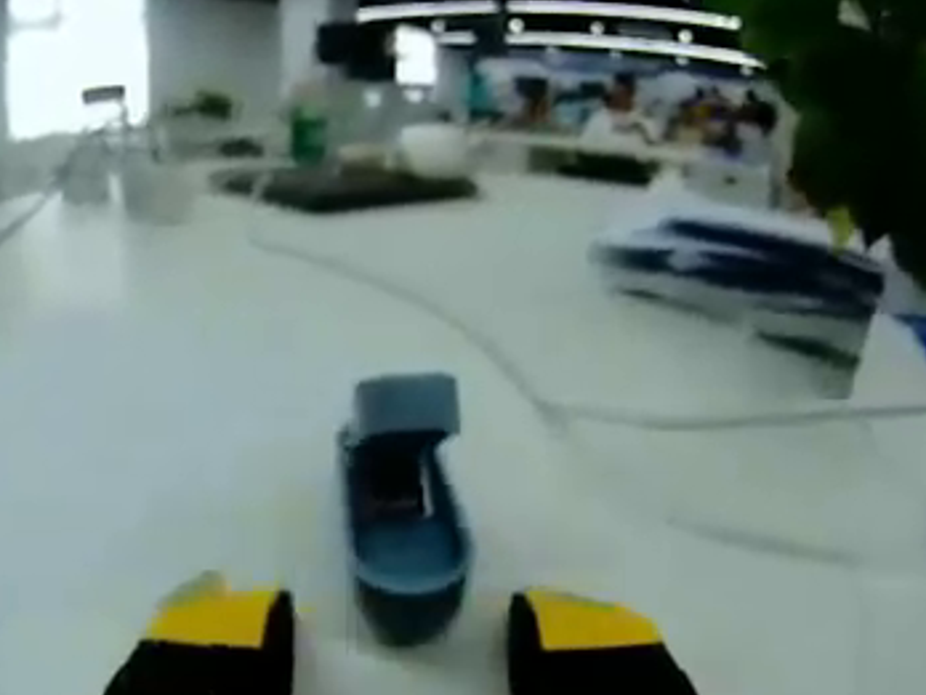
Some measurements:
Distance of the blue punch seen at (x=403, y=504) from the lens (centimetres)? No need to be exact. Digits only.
13
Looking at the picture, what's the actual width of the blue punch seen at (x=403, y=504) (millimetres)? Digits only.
25
